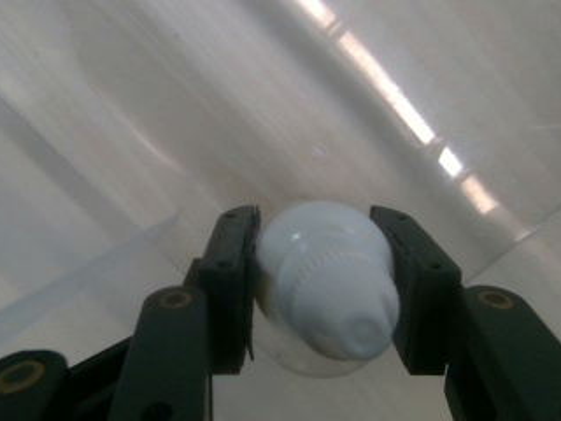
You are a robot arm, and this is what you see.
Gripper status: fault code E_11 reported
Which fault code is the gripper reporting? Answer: The gripper is reporting fault code E_11.
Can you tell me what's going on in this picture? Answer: A dark two-fingered gripper is holding a rounded, whitish object with a tapered end above a pale surface with something clear and shiny beneath it.
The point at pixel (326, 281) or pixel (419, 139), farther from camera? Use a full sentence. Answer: Comparing how far the point at pixel (326, 281) and pixel (419, 139) are from the camera, the farther is pixel (419, 139).
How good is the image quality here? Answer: The picture is soft and a bit hazy, with bright reflections toward the upper right.
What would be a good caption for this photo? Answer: A pale, rounded object held between two dark gripper fingers.
